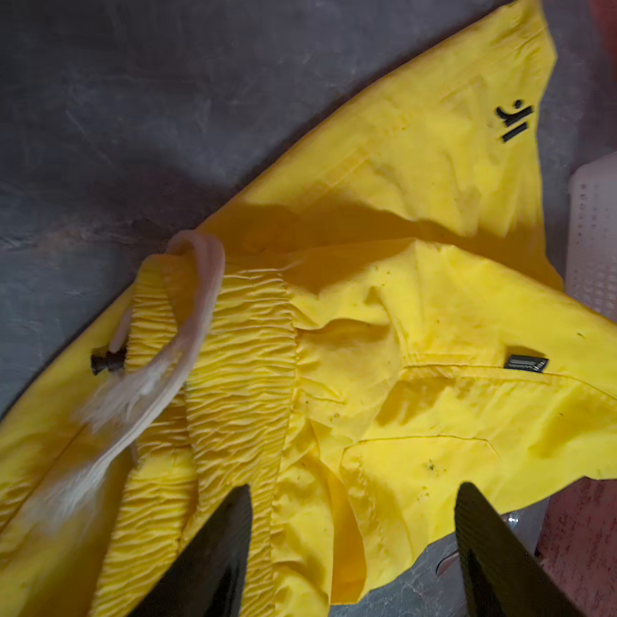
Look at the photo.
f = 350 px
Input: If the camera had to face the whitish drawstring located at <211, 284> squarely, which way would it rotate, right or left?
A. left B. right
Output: A
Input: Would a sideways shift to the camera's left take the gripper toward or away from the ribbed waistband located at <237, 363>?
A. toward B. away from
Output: A
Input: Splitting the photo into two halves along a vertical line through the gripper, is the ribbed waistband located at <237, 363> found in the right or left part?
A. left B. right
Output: A
